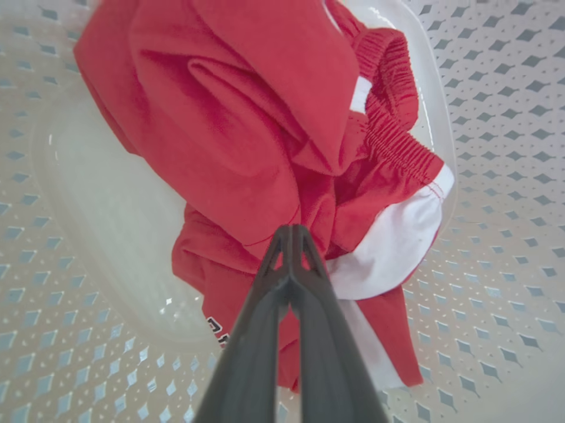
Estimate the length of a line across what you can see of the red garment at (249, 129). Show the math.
Physical size ≈ 14.2 cm
Edges: (157, 173), (407, 57)
Size in the image = √((407 − 157)² + (173 − 57)²) = 276 px
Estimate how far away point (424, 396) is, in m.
0.120
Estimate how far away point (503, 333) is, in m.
0.129
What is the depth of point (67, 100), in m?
0.132
